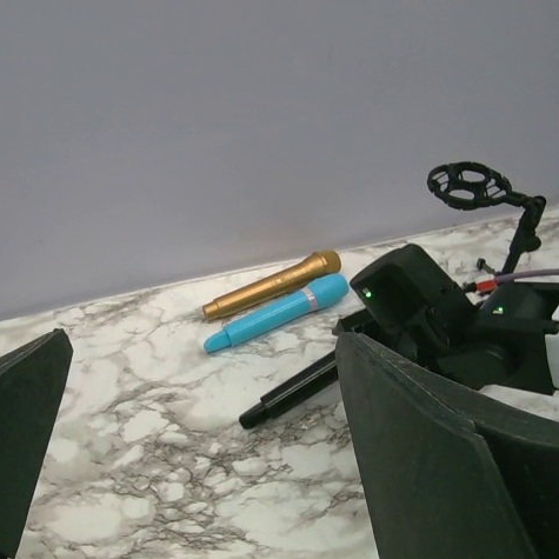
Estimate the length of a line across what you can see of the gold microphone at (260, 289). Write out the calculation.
Real span ≈ 23.3 cm
Endpoints: (203, 314), (338, 256)
Span in pixels = √((338 − 203)² + (314 − 256)²) = 147 px
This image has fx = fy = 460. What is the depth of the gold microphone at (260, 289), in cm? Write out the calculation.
Depth = focal length × real span ÷ span in pixels = 460 × 23.3 ÷ 147 = 72.9 cm
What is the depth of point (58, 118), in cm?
57.1
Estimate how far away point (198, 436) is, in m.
0.568
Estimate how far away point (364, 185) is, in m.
0.738
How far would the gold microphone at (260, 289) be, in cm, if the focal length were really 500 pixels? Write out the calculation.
Depth = focal length × real span ÷ span in pixels = 500 × 23.3 ÷ 147 = 79.3 cm
